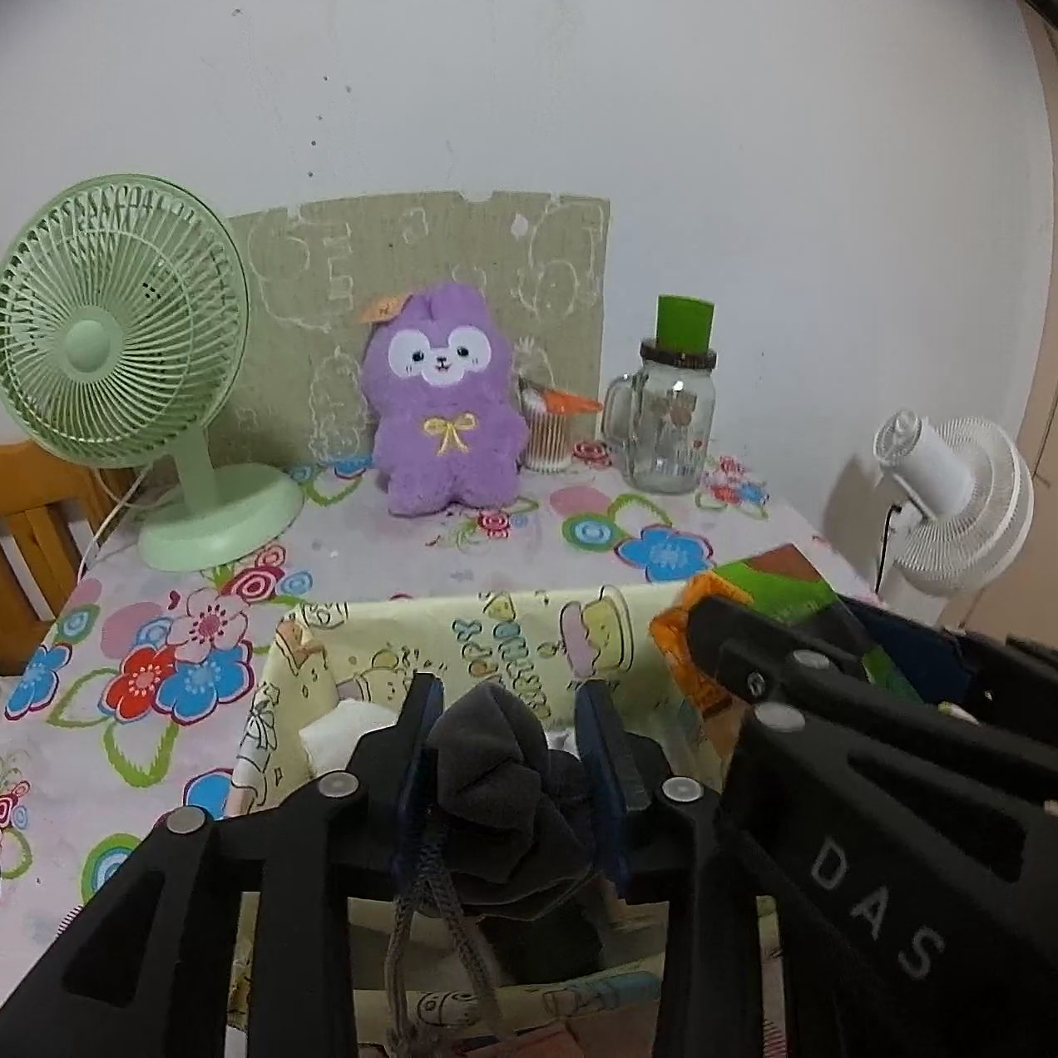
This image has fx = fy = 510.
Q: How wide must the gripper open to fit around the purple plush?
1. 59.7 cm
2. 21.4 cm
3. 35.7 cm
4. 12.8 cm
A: 4
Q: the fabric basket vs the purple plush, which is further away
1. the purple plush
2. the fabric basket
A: 1
